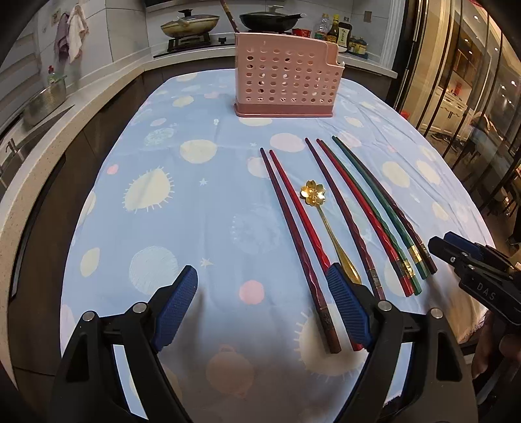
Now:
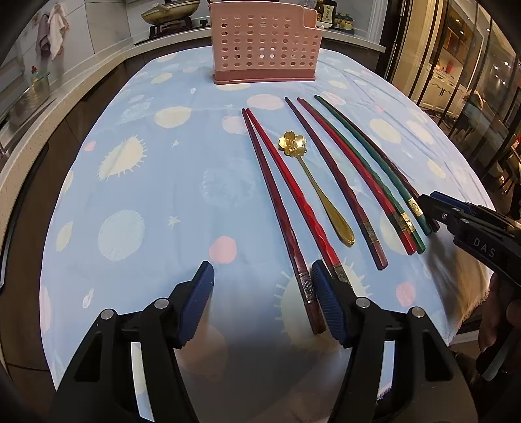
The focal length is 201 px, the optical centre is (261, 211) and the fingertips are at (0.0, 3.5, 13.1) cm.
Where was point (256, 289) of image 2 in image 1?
[279, 325]
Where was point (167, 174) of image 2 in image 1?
[197, 214]
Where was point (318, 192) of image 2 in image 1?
[334, 242]
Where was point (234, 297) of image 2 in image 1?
[260, 331]
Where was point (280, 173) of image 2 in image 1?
[301, 222]
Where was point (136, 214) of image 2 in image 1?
[167, 252]
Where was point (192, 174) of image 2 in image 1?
[221, 218]
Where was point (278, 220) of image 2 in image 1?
[301, 263]
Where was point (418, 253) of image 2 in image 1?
[414, 295]
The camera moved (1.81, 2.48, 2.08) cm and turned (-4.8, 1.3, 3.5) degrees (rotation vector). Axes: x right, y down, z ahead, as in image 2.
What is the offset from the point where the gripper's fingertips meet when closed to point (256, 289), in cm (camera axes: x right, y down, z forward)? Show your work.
Same point in image 1: (279, 325)
Lens distortion: too large to triangulate
Estimated depth: about 11.6 cm
Right of the camera: about -0.3 cm
Down from the camera: about 4.8 cm
Offset = (right, down, depth) - fingertips = (-0.3, 4.8, 11.6) - (0.0, 3.5, 13.1) = (-0.3, 1.3, -1.5) cm
Between the fingers? yes
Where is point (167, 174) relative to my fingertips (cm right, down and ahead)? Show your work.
Same point in image 1: (197, 214)
Lens distortion: too large to triangulate
Estimated depth: about 16.4 cm
Right of the camera: about -8.4 cm
Down from the camera: about -3.3 cm
Offset = (right, down, depth) - fingertips = (-8.4, -3.3, 16.4) - (0.0, 3.5, 13.1) = (-8.4, -6.8, 3.3) cm
Between the fingers? no
